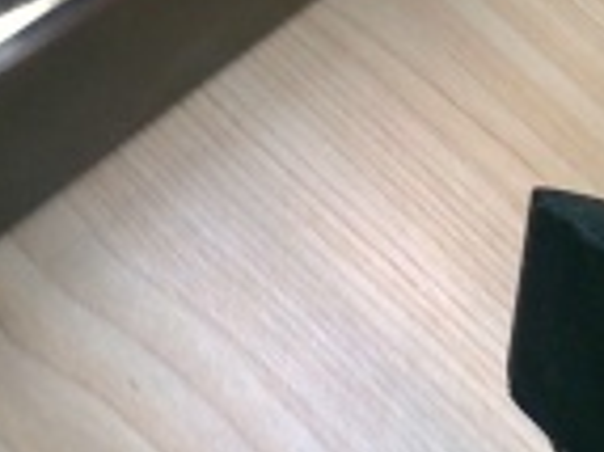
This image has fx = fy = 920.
Query: Which would the camera see as farther away: point (99, 318) or point (407, 52)?
Result: point (407, 52)
Query: Compute the depth of point (407, 48) in camera coordinates. [cm] Digits only.
Result: 23.3
Query: Does the camera see point (187, 23) from a shorter distance than point (513, 10)? Reply YES or NO.
Result: YES.
Query: I want to know how far point (196, 331) is from the camera. [cm] Digits only.
Result: 18.3
Query: So is point (183, 327) further from the camera than 10 centimeters, would you say? Reply YES or NO.
Result: YES.
Query: How far is point (183, 327) to point (407, 48) in cm? Digits only.
Result: 9.5
